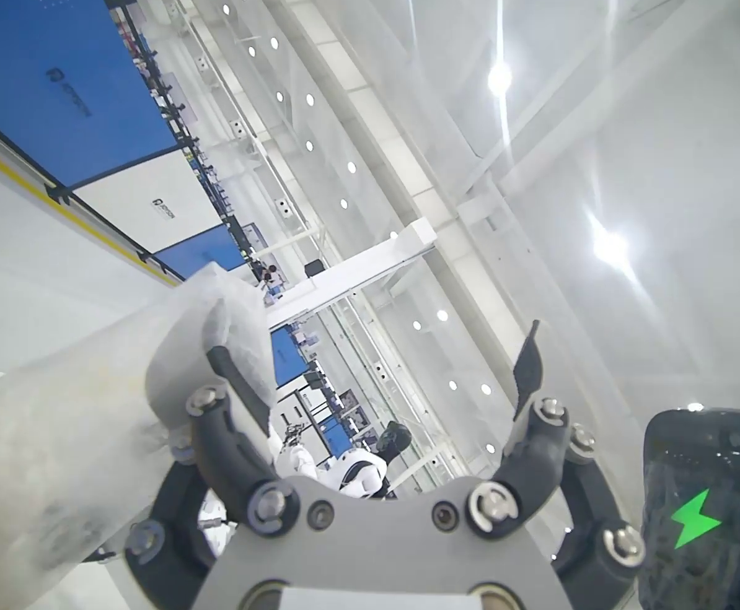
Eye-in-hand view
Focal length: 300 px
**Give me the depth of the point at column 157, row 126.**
2.190 m

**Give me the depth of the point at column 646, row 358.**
4.128 m

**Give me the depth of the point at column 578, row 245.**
4.272 m

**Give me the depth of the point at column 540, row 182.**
4.326 m

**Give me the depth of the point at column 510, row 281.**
5.418 m

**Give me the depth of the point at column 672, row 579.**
0.210 m

